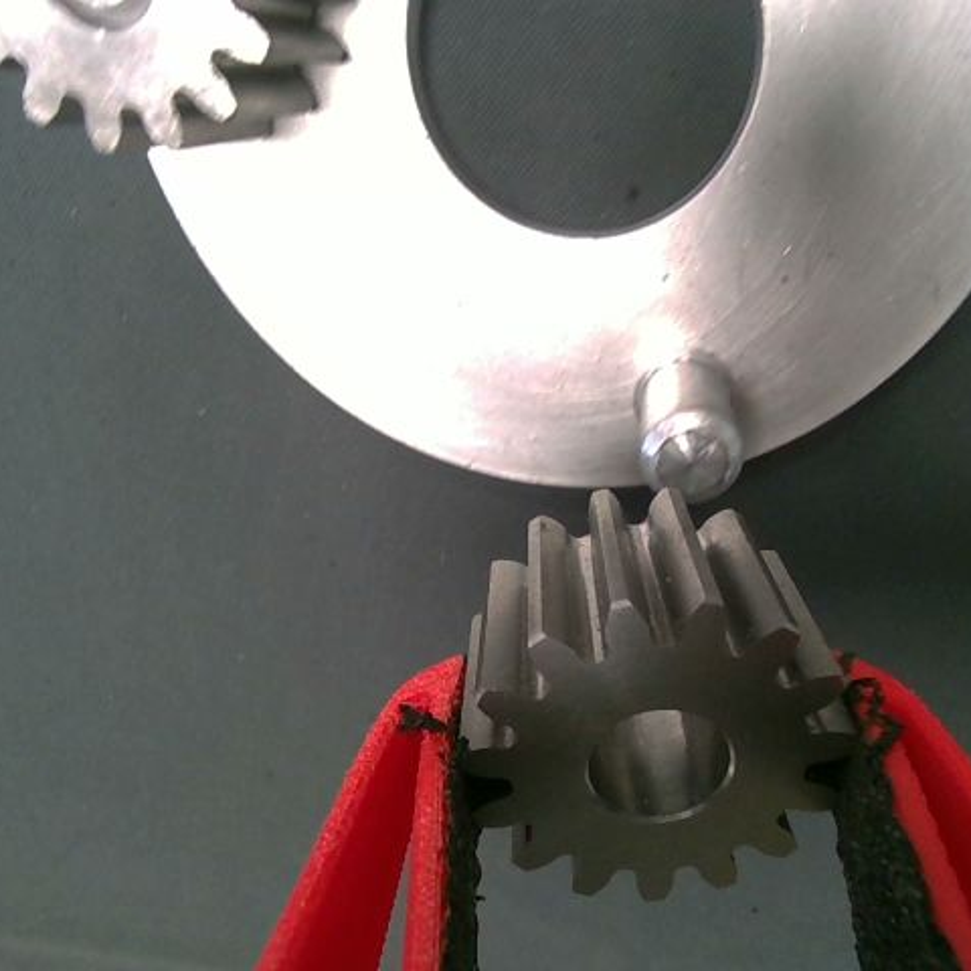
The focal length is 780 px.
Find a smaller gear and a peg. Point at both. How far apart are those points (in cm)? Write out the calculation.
Smaller gear: at (650, 739), depth ≈ 9.1 cm
Peg: at (688, 429), depth ≈ 11.3 cm
Gap in the image plane ≈ 3.8 cm
Depth gap = 11.3 - 9.1 = 2.2 cm
Straight-line distance = √(gap in the image plane² + depth gap²) = √(3.8² + 2.2²) = 4.4 cm
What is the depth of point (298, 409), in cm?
14.4
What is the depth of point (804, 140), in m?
0.114
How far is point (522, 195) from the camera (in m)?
0.124
